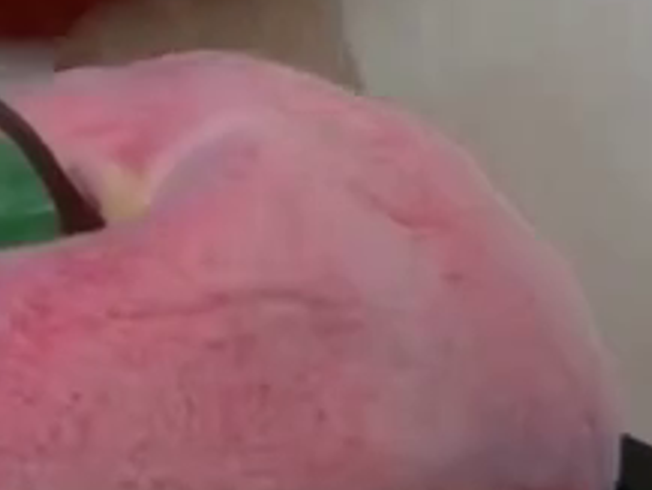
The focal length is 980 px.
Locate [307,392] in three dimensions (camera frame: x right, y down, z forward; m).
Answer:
(-0.001, 0.010, 0.068)

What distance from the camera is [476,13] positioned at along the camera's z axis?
0.14m

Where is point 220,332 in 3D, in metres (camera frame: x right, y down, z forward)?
(-0.007, 0.006, 0.068)

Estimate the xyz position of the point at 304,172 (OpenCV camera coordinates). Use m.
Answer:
(-0.002, -0.005, 0.076)

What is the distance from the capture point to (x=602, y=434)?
0.264ft

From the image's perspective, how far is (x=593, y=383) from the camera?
0.08 metres

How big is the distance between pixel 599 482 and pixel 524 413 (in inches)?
0.41

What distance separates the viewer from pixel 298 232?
0.07m

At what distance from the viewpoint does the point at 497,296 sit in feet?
0.25

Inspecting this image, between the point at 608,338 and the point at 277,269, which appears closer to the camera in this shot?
the point at 277,269

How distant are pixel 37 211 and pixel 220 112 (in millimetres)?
17

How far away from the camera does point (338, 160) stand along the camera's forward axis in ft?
0.25

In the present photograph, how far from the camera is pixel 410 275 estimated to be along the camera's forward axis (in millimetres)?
74

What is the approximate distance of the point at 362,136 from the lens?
80 mm

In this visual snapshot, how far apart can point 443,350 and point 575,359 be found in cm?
1.3

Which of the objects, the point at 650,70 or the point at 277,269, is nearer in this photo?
the point at 277,269

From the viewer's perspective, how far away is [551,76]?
0.14 meters

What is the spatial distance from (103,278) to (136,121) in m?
0.02

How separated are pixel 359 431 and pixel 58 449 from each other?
0.068ft
